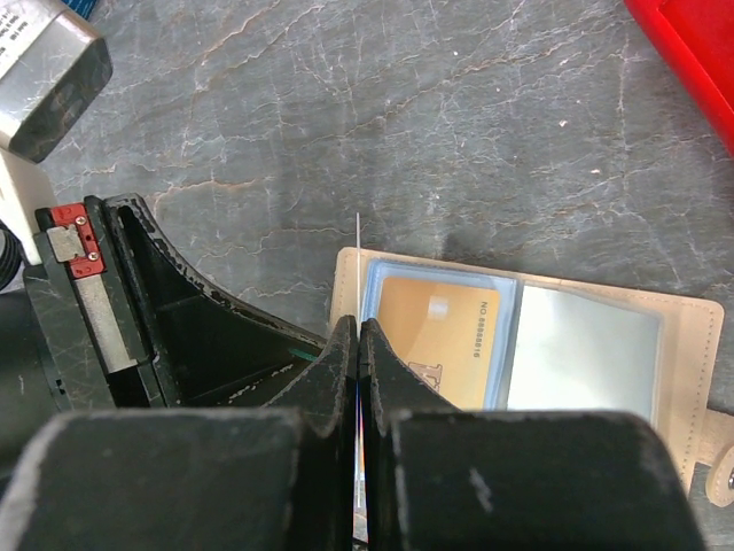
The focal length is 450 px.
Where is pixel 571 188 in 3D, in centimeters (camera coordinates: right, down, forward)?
(9.1, -3.9, 19.6)

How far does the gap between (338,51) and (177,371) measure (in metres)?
0.188

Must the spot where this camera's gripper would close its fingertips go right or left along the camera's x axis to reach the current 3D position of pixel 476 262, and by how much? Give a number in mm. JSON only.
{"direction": "right", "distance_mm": 55}

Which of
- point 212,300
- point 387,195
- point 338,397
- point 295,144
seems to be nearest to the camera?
point 338,397

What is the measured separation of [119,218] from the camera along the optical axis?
5.26 inches

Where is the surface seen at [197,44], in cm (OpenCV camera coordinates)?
(-10.7, -14.9, 28.6)

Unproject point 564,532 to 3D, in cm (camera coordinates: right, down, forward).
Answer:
(1.3, 1.7, 2.9)

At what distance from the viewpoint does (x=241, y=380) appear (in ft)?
0.548

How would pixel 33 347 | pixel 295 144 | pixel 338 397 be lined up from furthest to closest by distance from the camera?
1. pixel 295 144
2. pixel 33 347
3. pixel 338 397

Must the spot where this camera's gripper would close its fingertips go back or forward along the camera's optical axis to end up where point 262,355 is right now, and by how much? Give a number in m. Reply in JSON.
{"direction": "forward", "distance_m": 0.021}

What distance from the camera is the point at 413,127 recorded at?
0.742 feet

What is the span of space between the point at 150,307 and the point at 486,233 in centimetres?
14.6

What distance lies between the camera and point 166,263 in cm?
14.3

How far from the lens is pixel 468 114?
0.705ft

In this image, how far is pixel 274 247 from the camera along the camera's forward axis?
0.259m

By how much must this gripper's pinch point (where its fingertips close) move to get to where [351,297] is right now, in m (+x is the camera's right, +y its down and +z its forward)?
(-0.005, -0.007, 0.088)

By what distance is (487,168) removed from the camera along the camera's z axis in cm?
21.1

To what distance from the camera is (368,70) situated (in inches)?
9.32

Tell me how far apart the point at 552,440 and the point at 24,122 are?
0.478 feet

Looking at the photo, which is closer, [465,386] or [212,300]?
[212,300]

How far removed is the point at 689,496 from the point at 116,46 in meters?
0.421

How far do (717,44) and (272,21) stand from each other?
0.219 metres

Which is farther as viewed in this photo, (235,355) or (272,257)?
(272,257)

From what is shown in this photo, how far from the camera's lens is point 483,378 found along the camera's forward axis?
0.201 metres

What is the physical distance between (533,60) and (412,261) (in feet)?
0.352

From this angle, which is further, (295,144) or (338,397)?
(295,144)

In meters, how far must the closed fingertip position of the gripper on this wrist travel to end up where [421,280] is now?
0.065
